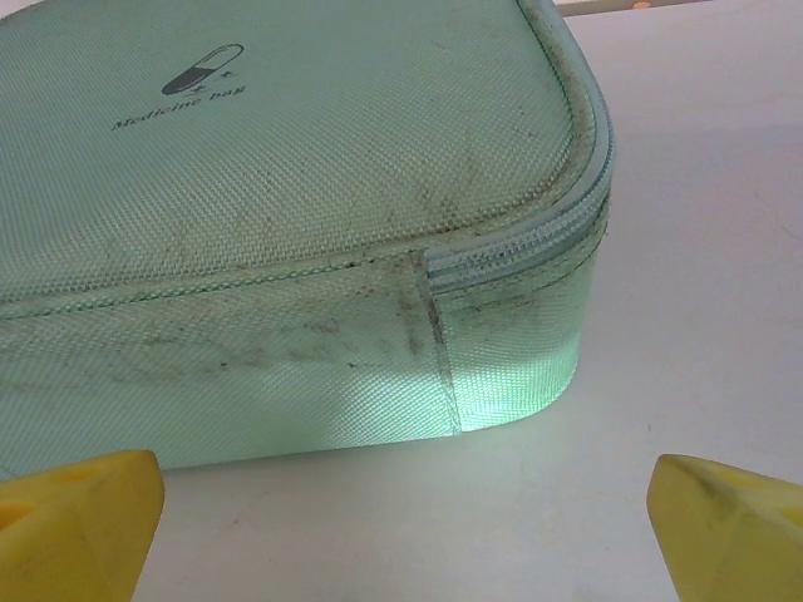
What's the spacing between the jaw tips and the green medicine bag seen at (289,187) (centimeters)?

7.3 cm in a straight line.

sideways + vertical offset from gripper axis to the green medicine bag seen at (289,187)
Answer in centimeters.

It's 2.9 cm left and 4.3 cm up in the gripper's frame.

